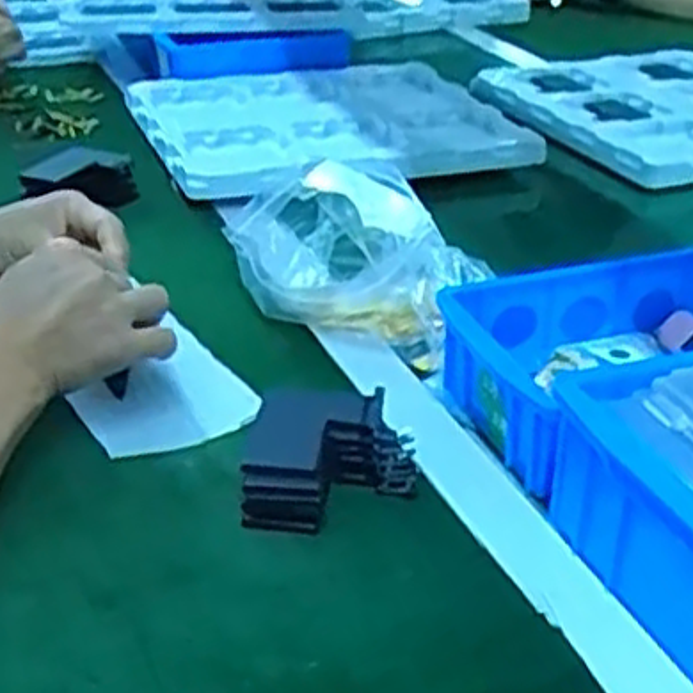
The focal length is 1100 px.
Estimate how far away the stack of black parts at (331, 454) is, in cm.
56.2
